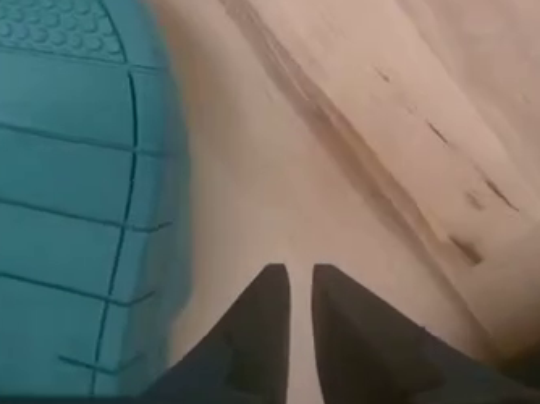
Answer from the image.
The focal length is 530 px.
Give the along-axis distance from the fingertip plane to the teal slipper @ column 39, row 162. 0.071 m
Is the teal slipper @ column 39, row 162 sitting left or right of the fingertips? left
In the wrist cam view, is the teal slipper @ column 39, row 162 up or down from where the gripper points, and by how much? up by 0.003 m
